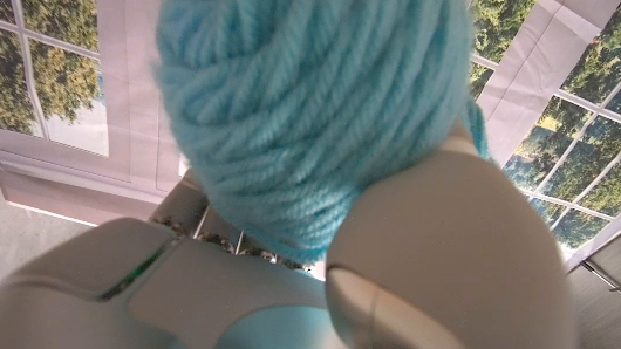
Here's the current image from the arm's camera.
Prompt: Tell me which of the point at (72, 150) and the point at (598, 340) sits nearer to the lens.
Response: The point at (72, 150)

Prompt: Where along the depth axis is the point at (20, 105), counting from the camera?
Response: ~484 millimetres

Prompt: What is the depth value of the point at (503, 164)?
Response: ~647 millimetres

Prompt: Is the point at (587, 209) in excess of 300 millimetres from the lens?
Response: Yep

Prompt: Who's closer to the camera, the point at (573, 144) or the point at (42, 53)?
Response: The point at (42, 53)

